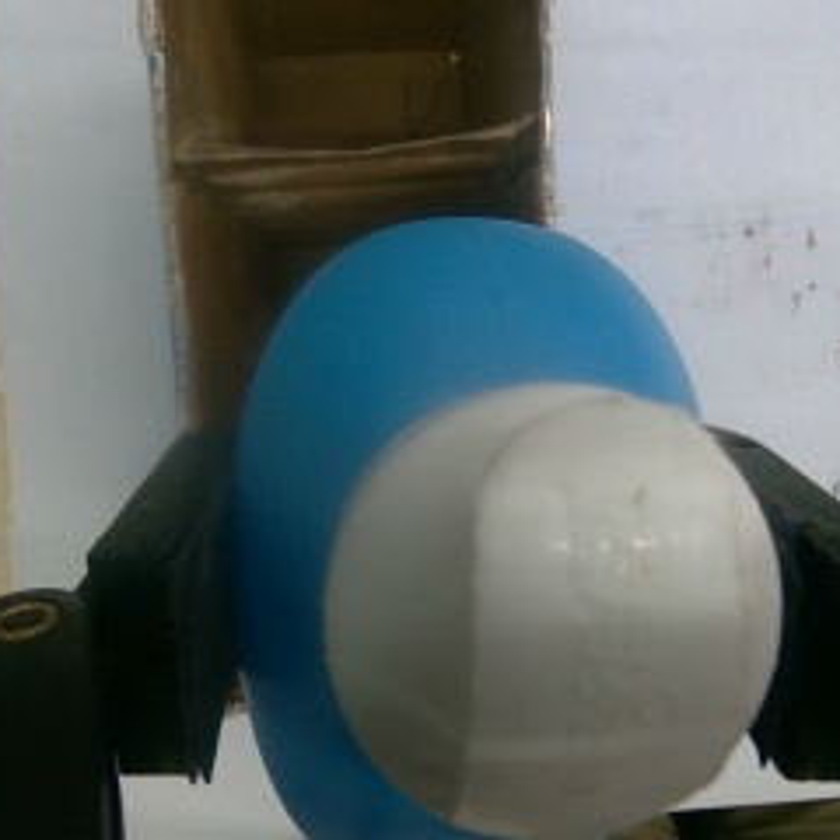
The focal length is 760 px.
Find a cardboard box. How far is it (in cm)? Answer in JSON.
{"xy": [351, 113], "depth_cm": 36.4}
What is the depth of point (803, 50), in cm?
37.0
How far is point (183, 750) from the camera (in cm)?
7.5
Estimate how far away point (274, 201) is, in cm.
26.8
